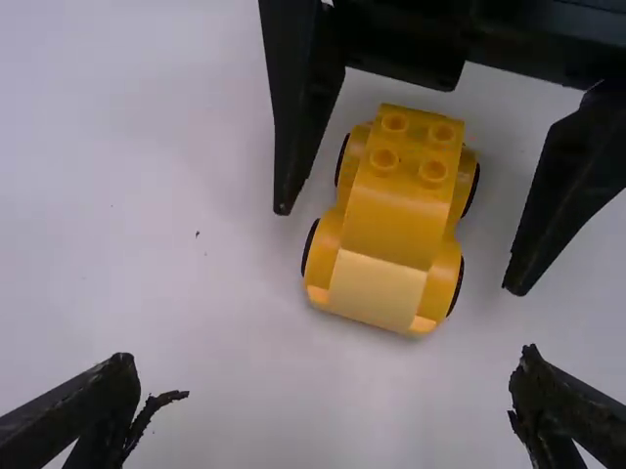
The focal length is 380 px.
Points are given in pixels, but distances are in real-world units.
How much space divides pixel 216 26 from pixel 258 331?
0.664ft

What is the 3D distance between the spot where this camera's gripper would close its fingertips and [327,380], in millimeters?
61

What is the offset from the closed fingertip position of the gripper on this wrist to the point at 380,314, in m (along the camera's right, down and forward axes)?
(0.021, -0.007, 0.043)

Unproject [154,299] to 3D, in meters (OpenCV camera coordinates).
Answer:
(-0.074, 0.027, 0.167)

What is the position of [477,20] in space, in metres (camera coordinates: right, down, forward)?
(0.047, -0.065, 0.113)

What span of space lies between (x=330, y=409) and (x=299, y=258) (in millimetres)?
65

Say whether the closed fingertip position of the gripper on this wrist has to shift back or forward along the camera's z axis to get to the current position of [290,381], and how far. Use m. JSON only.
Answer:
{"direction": "forward", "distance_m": 0.057}

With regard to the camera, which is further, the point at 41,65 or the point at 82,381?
the point at 41,65

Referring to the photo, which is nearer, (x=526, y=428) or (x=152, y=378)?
(x=526, y=428)

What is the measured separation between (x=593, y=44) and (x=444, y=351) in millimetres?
116

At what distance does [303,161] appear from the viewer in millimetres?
148

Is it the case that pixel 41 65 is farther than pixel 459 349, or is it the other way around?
pixel 41 65

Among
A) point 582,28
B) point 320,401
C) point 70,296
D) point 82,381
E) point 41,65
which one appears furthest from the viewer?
point 41,65

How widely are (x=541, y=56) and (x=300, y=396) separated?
0.147 m

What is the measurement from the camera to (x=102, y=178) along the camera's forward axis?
0.197 meters

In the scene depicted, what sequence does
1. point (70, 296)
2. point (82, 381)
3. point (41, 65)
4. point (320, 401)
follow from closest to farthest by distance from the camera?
point (82, 381)
point (320, 401)
point (70, 296)
point (41, 65)

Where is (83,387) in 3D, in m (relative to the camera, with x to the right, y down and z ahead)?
(-0.047, 0.029, 0.074)

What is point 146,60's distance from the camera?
23.5 cm

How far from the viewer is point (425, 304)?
0.138m

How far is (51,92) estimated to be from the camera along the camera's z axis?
225mm

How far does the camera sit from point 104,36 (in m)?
0.246

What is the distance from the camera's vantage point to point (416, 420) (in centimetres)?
14.5

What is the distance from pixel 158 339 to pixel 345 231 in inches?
3.66

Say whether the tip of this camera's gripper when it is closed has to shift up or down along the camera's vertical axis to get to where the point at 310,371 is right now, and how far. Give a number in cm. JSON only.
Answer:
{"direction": "down", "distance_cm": 1.9}

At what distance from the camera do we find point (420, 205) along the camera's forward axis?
0.410 feet

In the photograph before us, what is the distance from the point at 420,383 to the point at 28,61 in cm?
29.2

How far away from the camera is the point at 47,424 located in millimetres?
65
